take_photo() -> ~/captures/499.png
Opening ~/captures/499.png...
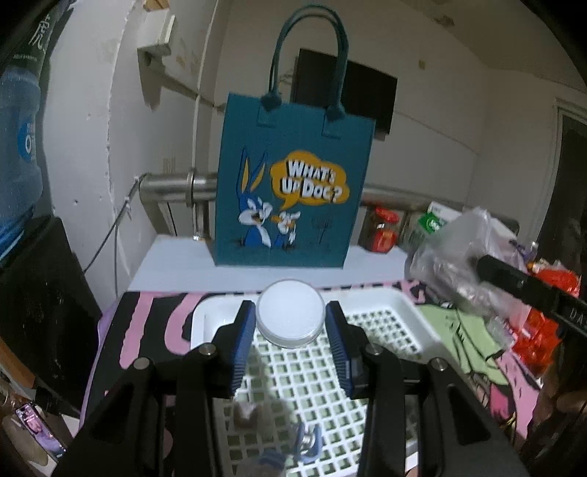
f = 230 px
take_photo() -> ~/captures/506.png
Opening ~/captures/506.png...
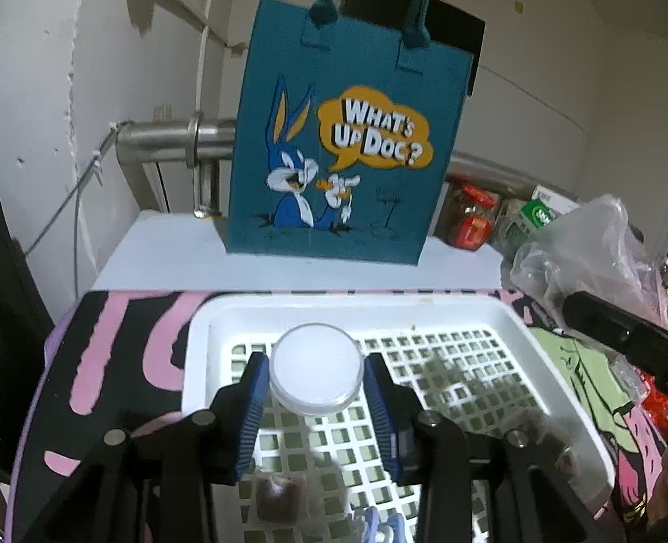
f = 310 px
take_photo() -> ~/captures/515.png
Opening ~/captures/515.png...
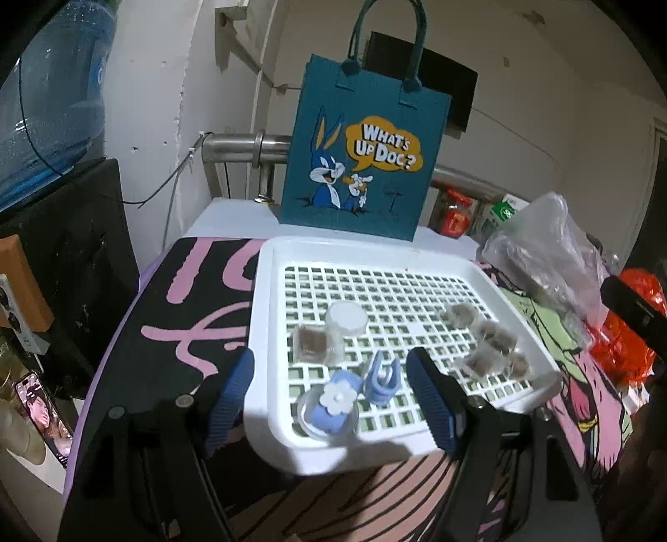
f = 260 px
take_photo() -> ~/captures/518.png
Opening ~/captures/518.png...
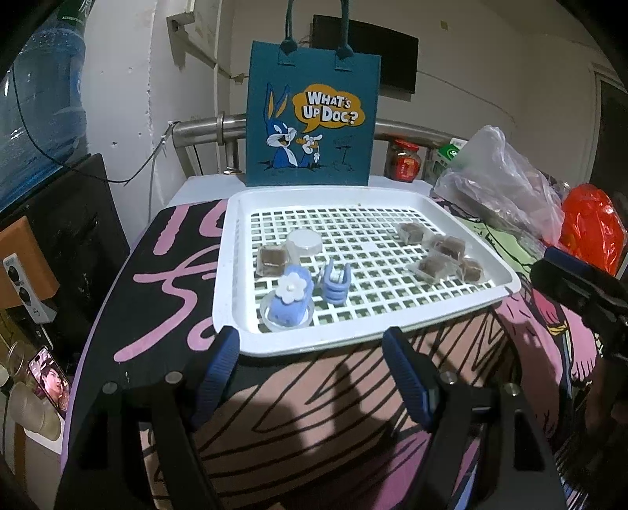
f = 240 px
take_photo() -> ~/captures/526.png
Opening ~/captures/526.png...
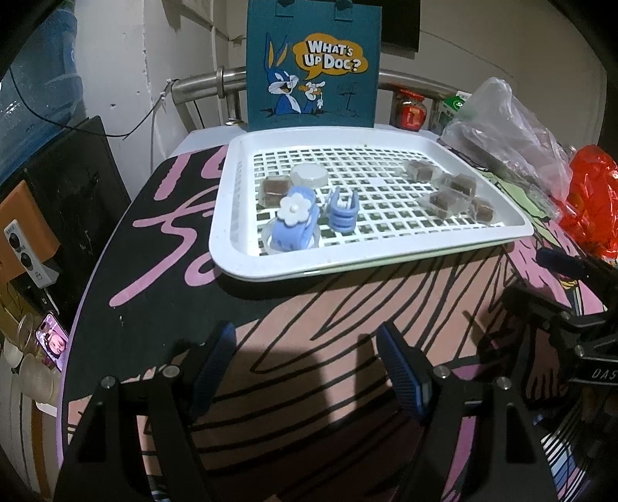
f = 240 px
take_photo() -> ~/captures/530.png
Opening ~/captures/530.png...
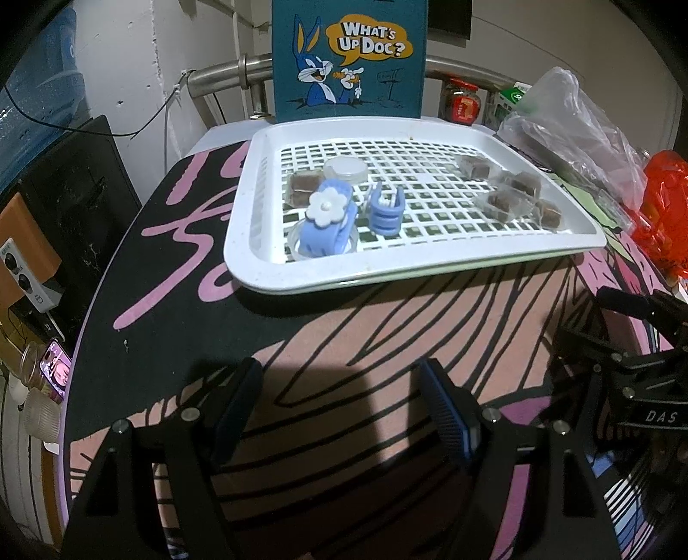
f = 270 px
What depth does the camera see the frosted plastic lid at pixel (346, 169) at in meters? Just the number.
0.203
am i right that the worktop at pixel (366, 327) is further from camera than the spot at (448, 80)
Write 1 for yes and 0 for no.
0
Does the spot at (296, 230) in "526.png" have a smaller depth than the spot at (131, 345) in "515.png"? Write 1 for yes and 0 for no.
1
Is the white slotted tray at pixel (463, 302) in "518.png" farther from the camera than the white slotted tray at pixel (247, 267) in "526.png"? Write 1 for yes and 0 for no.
1
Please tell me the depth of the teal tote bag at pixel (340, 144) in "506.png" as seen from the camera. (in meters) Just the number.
0.326
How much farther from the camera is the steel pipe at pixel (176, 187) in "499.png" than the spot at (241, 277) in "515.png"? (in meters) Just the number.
0.112
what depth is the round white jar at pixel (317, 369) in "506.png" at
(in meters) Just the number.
0.115
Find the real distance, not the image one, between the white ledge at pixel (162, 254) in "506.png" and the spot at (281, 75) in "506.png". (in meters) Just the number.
0.241
